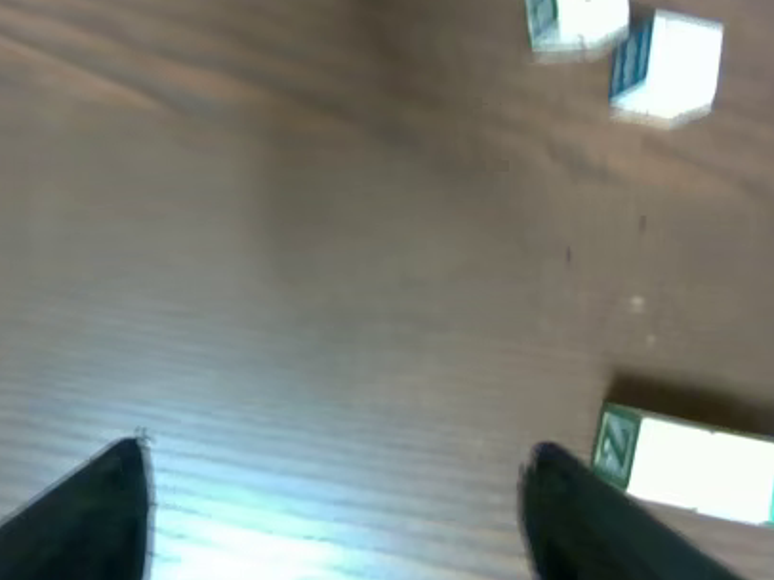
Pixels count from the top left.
Is the gripper to the left of the plain whitish block at x=670, y=52 in the image?
A) No
B) Yes
B
How far is the plain whitish block at x=670, y=52 from the tool's pointing line, up or down, in the wrist camera image?
A) 3.8 centimetres down
B) 3.8 centimetres up
B
Tell me whether the jaws would still fall short of the plain whitish block at x=670, y=52 once pushed 37 centimetres along their axis.
A) Yes
B) No
B
